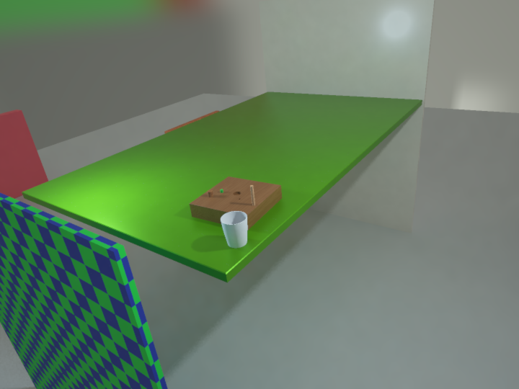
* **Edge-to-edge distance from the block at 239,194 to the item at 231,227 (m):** 0.030 m
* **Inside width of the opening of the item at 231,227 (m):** 0.067 m
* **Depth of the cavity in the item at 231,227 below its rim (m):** 0.073 m
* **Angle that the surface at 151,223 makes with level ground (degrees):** 0 deg
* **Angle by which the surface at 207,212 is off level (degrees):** 89 deg
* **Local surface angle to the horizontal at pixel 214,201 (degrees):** 0 deg
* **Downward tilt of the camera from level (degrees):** 27 deg
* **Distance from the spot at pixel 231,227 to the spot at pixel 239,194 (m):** 0.227 m
